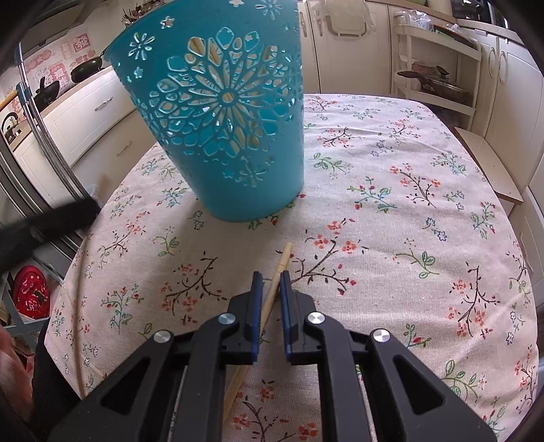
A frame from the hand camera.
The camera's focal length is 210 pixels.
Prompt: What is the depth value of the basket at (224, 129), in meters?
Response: 0.099 meters

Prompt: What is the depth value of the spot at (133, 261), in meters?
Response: 0.162 meters

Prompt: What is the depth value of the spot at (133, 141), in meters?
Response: 1.044 meters

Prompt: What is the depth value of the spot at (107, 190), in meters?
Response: 0.929 meters

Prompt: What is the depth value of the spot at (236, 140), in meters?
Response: 0.106 meters

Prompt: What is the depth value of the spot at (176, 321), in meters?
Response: 0.122 meters

